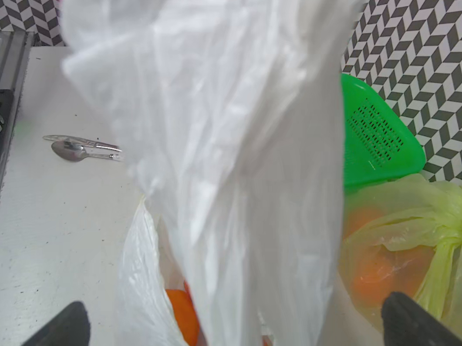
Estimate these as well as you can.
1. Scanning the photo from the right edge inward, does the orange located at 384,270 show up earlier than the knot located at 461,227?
no
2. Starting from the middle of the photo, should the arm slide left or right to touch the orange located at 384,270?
right
